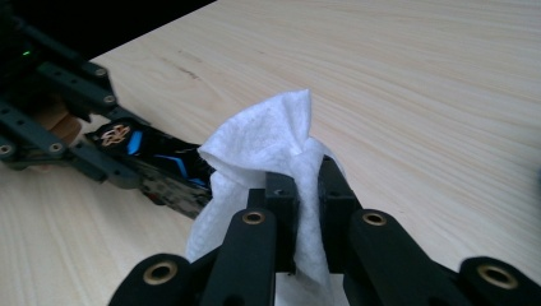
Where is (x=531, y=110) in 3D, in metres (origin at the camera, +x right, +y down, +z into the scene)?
(0.195, -0.032, 0.206)

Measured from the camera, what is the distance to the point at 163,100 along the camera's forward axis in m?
0.30

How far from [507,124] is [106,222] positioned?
300 mm

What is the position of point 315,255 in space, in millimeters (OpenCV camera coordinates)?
(13, 29, 77)

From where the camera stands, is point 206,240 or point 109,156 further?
point 109,156

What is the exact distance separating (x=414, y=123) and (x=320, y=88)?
9.1 cm

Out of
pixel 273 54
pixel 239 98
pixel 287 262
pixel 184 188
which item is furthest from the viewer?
pixel 273 54

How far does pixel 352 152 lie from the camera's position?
8.17 inches

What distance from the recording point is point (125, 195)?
215 millimetres

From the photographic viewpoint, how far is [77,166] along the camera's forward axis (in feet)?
0.54

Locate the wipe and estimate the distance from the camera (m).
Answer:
[268,158], 0.092 m

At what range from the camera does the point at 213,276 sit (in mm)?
51

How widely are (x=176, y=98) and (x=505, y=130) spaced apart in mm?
292

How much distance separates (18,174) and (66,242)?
0.12 metres

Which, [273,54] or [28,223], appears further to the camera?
[273,54]

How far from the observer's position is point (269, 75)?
30.0 centimetres

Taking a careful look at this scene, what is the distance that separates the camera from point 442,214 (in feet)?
0.54

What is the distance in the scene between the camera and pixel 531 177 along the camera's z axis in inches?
6.69
